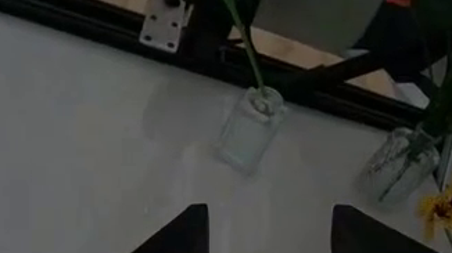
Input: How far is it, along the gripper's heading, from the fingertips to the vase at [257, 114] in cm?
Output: 36.7
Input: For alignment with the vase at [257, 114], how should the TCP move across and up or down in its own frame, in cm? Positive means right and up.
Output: [1.3, -7.2]
